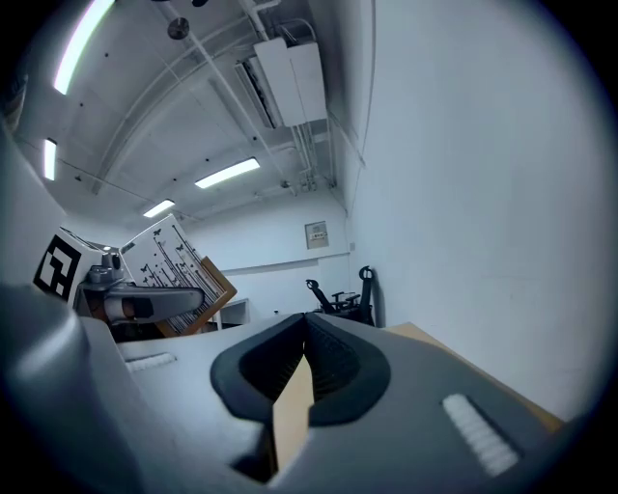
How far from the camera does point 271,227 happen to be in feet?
9.832

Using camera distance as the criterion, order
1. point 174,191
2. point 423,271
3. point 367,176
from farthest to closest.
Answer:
point 174,191 > point 367,176 > point 423,271

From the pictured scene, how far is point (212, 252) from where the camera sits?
10.514ft

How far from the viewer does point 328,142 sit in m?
2.000

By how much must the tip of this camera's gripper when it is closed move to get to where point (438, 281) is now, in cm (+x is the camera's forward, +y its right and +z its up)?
(37.6, 56.2, -11.1)

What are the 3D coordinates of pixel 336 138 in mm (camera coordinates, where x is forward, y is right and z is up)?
(1761, 411, 1442)

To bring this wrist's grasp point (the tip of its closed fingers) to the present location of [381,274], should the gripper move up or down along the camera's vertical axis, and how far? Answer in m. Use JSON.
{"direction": "down", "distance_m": 0.239}

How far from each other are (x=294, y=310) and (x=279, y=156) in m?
2.805

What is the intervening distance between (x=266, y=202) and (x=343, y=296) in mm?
2478

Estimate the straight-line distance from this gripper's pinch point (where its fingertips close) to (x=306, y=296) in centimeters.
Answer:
277.8

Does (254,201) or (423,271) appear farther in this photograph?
(254,201)

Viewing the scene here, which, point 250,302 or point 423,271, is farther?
point 250,302

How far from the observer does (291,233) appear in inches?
114.18

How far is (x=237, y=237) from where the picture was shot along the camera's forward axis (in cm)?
312.2

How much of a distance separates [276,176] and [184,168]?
1.753m

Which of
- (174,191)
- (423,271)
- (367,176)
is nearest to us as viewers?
(423,271)

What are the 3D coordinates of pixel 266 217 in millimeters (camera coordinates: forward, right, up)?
(3057, -878, 532)

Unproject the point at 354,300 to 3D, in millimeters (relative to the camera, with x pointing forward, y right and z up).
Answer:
(2298, 805, -981)

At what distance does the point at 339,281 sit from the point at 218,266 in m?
2.719

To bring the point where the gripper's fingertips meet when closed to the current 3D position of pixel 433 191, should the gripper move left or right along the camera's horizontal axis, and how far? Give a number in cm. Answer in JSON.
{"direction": "right", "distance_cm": 49.7}

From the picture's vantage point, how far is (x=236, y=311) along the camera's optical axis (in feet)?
9.502

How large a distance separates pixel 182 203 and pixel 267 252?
248.1cm

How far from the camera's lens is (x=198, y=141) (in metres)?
1.655

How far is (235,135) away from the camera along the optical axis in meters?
1.751

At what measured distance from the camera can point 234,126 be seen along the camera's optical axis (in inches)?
63.52

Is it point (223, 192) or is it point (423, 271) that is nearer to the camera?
point (423, 271)

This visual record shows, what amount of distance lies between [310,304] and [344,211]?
6.244 feet
